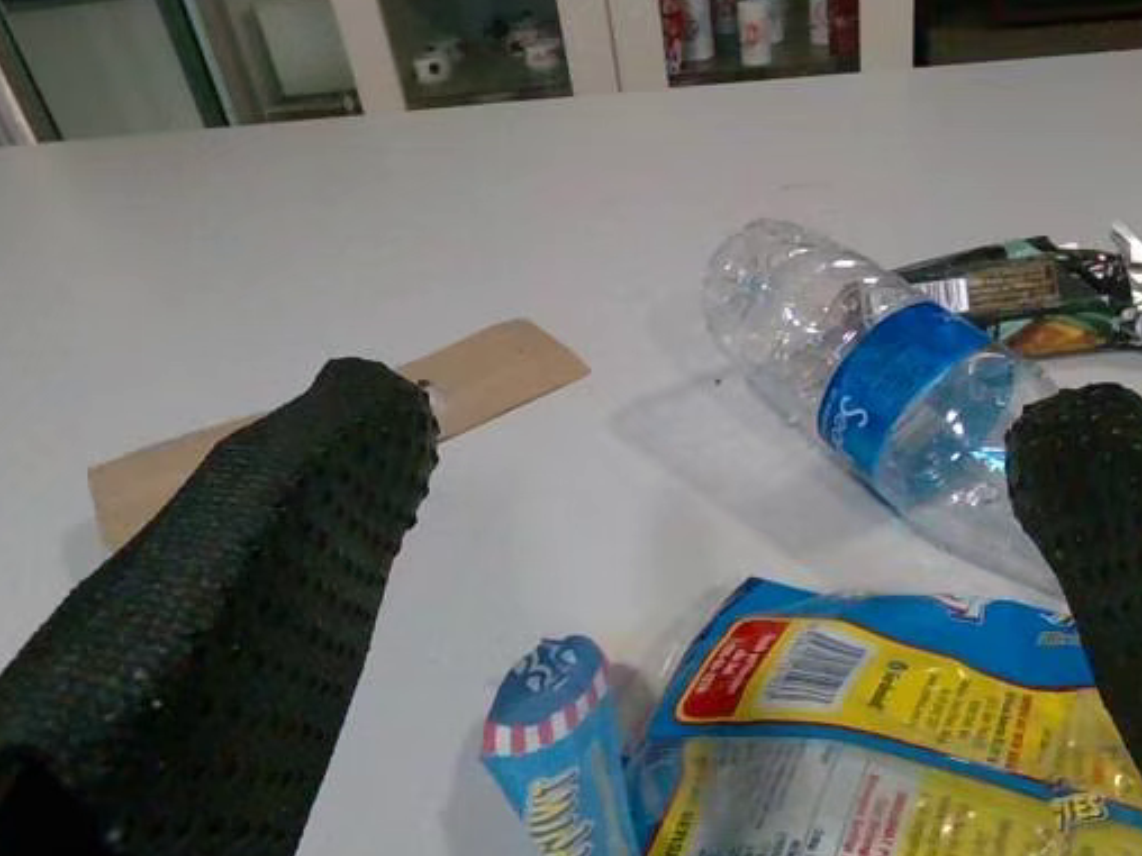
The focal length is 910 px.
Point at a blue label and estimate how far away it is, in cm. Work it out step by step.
Pixel: (880, 367)
Edge pixels: (830, 446), (950, 315)
Size in the image = sqrt((950 - 830)**2 + (446 - 315)**2) = 178 px
Actual size ~ 4.6 cm
Depth = focal length * actual size / size in the image = 910 * 4.6 / 178 = 23.5 cm
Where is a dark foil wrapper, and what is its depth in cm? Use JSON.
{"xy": [1057, 288], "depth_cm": 28.5}
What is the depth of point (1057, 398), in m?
0.098
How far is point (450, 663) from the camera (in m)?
0.214
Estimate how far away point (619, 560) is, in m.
0.240
